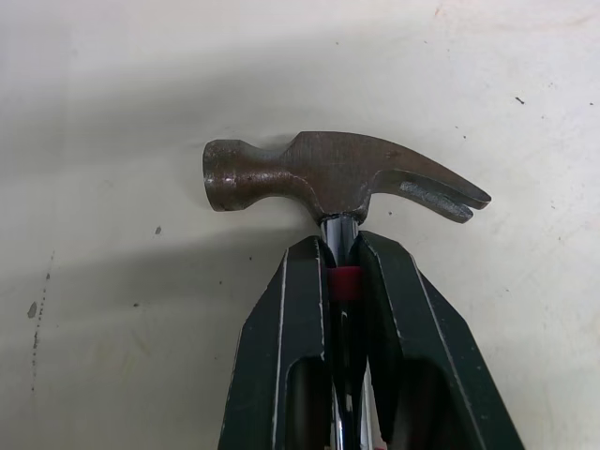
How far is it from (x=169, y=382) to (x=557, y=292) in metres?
0.104

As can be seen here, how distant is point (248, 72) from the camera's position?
0.125 meters

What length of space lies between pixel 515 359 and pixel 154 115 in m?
0.127

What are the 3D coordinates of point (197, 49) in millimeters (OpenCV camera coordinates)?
(-37, -62, 130)

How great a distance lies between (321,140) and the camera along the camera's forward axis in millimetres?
102

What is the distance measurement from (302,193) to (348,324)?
36mm

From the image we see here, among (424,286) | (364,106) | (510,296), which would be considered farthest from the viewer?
(364,106)

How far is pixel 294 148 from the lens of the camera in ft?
0.332

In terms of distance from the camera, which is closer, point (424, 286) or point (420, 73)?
point (424, 286)

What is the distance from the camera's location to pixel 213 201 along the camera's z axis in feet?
0.338

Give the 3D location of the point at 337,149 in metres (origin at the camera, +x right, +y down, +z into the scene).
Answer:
(0.010, -0.021, 0.101)

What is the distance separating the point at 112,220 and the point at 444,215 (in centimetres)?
9.7

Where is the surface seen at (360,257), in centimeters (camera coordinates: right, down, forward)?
(1.5, 0.8, 9.2)

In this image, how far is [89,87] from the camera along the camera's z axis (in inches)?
4.94

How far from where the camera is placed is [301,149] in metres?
0.101

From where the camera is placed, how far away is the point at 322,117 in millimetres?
118

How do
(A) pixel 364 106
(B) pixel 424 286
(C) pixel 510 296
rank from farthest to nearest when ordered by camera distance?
(A) pixel 364 106 > (C) pixel 510 296 > (B) pixel 424 286

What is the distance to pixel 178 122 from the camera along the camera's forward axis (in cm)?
11.9

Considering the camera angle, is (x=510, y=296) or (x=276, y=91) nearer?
(x=510, y=296)

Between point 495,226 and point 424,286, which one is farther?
point 495,226

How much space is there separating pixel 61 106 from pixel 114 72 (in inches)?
0.83

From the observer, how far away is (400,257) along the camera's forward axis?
8.4cm

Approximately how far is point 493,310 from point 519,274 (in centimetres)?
1.3
